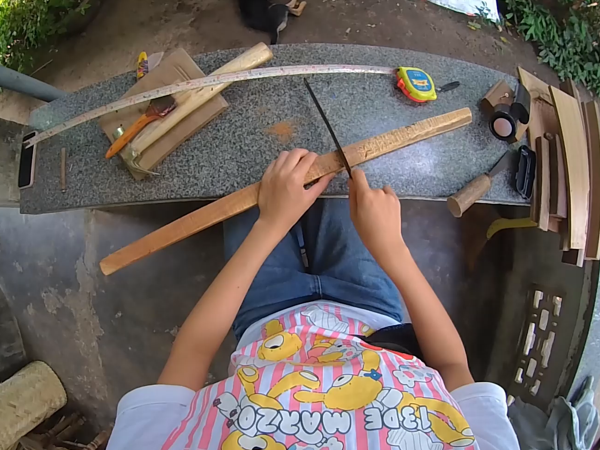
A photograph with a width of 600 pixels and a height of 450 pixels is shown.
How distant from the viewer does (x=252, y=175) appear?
0.467 metres

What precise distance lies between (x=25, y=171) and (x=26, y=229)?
1.117m

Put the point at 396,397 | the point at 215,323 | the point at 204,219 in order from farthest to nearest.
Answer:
the point at 204,219 → the point at 215,323 → the point at 396,397

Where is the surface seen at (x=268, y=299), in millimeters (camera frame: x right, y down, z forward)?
(-58, 136, 506)

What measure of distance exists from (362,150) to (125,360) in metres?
1.414

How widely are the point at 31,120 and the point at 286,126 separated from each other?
2.387ft

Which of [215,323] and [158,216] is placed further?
[158,216]

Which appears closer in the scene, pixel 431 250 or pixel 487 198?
pixel 487 198

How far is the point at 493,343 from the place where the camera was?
40.29 inches

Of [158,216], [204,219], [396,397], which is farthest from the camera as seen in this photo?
[158,216]

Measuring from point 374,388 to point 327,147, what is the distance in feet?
1.208

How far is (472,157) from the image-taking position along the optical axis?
0.459 m

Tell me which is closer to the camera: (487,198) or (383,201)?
(383,201)

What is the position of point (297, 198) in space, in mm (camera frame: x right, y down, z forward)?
(-4, -39, 413)

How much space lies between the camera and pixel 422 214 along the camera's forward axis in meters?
1.047

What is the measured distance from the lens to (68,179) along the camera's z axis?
472 millimetres

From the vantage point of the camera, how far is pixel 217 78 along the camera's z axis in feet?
1.352

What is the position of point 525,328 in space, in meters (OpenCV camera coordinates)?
(1.003, 0.424, 0.878)

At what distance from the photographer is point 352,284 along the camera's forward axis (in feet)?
1.657

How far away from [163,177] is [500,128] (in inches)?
27.65

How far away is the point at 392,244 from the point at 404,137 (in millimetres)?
192

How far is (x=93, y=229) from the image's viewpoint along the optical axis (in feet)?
3.516

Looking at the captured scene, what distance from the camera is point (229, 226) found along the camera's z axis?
576 mm
